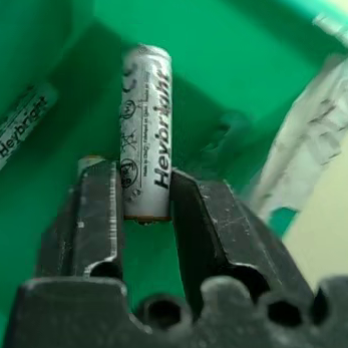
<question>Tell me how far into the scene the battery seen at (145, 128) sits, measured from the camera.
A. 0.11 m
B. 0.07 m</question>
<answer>A. 0.11 m</answer>
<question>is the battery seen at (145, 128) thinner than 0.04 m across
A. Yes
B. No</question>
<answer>A. Yes</answer>
